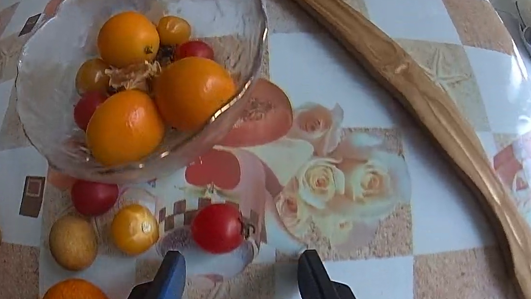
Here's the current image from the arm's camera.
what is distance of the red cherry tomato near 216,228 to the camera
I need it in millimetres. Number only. 116
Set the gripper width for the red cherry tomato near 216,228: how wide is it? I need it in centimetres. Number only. 2.2
